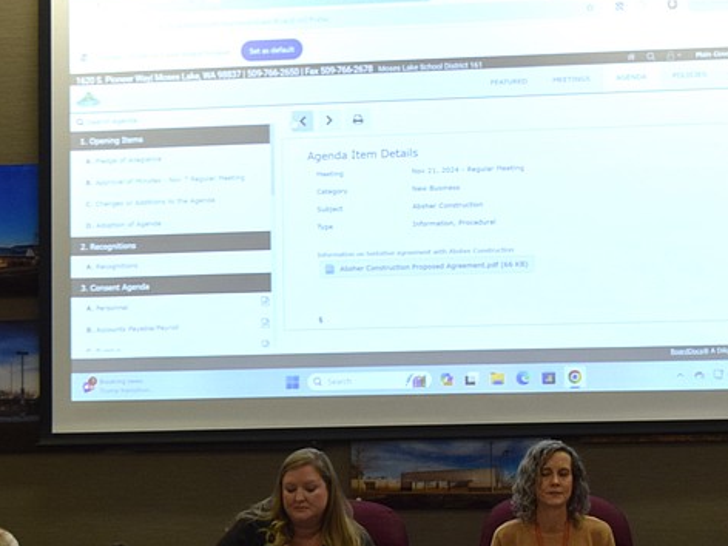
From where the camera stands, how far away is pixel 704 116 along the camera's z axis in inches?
227

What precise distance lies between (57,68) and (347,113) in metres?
1.03

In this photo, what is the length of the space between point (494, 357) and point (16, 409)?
1646mm

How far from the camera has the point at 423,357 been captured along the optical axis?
5.84 meters

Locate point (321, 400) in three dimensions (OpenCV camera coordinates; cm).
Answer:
(-14, 42, 588)

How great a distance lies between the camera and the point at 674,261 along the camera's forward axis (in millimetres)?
5736

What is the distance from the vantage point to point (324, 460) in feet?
16.8

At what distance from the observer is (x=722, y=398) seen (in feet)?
18.7

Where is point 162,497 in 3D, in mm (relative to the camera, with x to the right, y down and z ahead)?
(-686, 765, 6015)

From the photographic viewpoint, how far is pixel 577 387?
5757mm

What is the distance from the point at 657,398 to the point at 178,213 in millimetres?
1719

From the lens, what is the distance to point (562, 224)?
228 inches

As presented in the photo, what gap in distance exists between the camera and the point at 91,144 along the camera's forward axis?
6.05m

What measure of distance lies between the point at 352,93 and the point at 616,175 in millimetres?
924

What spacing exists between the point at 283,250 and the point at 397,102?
627mm

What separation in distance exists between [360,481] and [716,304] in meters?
1.31

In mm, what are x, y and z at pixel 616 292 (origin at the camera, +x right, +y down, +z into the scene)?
(825, 63, 5761)

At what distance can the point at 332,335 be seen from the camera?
19.3 ft
